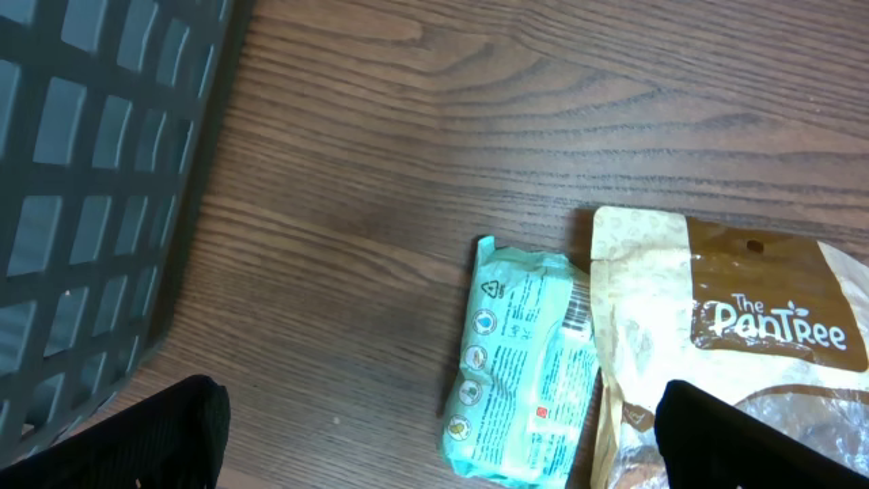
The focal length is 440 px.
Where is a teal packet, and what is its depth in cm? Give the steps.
Position in the image: (520, 398)
Endpoints: (462, 354), (594, 380)
Span in pixels = √((594 - 462)² + (380 - 354)²) = 135 px
True span ≈ 7.0 cm
Distance = focal length × true span / span in pixels = 440 × 7.0 / 135 = 22.8 cm
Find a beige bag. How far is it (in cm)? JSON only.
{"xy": [731, 306], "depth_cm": 19.8}
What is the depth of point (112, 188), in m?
0.164
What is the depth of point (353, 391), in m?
0.261
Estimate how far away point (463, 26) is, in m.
0.240
